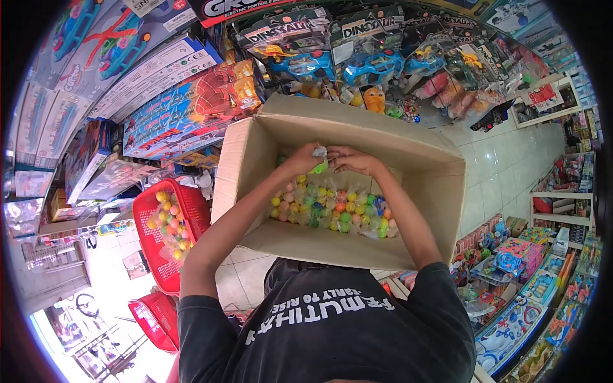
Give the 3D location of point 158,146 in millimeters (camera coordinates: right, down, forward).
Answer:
(-403, -124, 408)

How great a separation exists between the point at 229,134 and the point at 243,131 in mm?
86

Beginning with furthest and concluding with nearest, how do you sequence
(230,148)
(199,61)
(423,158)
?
(423,158), (230,148), (199,61)

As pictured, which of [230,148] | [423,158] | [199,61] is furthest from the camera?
[423,158]

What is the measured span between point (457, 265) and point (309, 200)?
4.723 ft

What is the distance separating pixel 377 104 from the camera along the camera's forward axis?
761 millimetres

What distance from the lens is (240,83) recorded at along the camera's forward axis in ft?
1.104

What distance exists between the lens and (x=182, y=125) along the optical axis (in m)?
0.360

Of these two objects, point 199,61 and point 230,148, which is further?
point 230,148

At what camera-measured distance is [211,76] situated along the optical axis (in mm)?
338

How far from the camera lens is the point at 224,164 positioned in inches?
16.86

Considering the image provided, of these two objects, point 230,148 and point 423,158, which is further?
point 423,158

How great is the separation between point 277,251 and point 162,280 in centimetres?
59.1

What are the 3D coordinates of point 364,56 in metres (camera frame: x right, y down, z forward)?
(0.125, -0.294, 0.340)

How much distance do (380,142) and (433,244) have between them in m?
0.242

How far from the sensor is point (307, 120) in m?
0.368

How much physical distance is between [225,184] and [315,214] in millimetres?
367

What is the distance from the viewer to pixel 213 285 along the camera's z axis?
263 mm

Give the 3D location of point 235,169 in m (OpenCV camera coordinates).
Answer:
(-0.146, -0.047, 0.379)

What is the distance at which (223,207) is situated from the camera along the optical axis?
41.1 centimetres

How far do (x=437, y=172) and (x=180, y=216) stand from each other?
34.28 inches

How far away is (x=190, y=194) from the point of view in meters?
0.600
